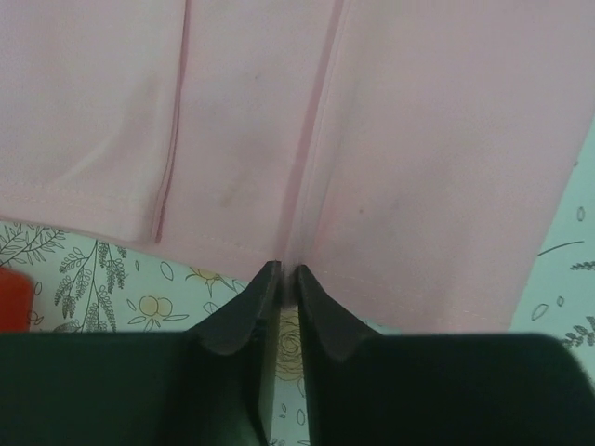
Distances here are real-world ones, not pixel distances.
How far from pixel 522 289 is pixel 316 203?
0.094 m

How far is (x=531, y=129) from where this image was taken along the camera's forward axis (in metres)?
0.142

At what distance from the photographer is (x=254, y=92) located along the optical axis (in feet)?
0.507

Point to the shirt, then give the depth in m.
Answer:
(418, 139), 0.148 m

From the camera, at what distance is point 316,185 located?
0.512 feet

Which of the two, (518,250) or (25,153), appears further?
(25,153)

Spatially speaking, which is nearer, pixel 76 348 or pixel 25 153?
pixel 76 348

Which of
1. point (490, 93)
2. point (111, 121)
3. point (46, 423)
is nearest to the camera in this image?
point (46, 423)

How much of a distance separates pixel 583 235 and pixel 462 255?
48mm

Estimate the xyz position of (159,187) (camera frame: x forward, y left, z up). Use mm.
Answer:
(164, 59, 18)

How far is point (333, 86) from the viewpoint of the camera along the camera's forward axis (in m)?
0.149

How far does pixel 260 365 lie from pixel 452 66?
132mm

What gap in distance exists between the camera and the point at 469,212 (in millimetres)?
150

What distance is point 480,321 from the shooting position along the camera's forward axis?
156 mm

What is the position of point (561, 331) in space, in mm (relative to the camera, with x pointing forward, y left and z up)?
(154, -116, -45)

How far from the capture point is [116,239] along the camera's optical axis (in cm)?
17.1

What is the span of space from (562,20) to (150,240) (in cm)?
18.9

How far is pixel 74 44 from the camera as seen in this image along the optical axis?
161 millimetres
